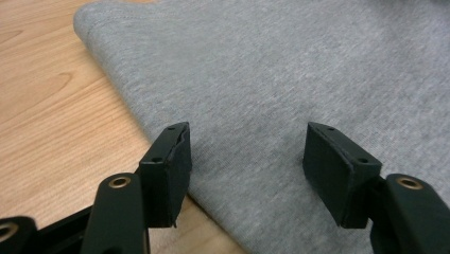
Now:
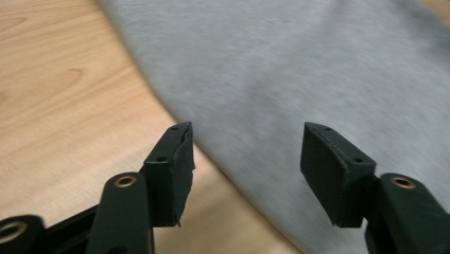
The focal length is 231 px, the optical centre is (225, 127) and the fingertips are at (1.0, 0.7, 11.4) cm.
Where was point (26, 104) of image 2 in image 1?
[13, 112]
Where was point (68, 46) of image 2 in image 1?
[60, 51]
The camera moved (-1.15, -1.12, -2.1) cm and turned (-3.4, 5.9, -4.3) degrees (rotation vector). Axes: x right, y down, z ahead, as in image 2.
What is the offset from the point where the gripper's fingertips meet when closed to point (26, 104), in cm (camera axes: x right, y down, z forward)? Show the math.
Match in image 1: (13, 112)
Lens distortion: small
With the camera's turn undone = (13, 112) rotated by (3.4, -5.9, 4.3) degrees = (-35, 77)
Disparity in x = -35 - 26 = -61 px
Pixels from centre = -35 - 225 = -260 px
Depth = (focal length * move right - pixels from centre * move ahead) / disparity = (231 * (-1.15) - (-260) * (-2.1)) / (-61) = (-265.65 - 546) / (-61) = -811.65 / (-61) = 13.3 cm
Right of the camera = (x - centre x) * depth / focal length = (26 - 225) * 13.3 / 231 = -11.5 cm
Down from the camera = (y - centre y) * depth / focal length = (104 - 127) * 13.3 / 231 = -1.3 cm
Offset = (right, down, depth) - fingertips = (-11.5, -1.3, 13.3) - (1.0, 0.7, 11.4) = (-12.5, -2.0, 1.9) cm
Between the fingers? no
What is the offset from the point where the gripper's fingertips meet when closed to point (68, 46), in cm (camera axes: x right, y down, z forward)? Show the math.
Match in image 1: (60, 51)
Lens distortion: small
With the camera's turn undone = (60, 51) rotated by (3.4, -5.9, 4.3) degrees = (24, 14)
Disparity in x = 24 - 68 = -44 px
Pixels from centre = 24 - 225 = -201 px
Depth = (focal length * move right - pixels from centre * move ahead) / disparity = (231 * (-1.15) - (-201) * (-2.1)) / (-44) = (-265.65 - 422.1) / (-44) = -687.75 / (-44) = 15.6 cm
Right of the camera ≈ -10.7 cm
Down from the camera ≈ -5.6 cm
Offset = (right, down, depth) - fingertips = (-10.7, -5.6, 15.6) - (1.0, 0.7, 11.4) = (-11.7, -6.3, 4.2) cm
Between the fingers? no
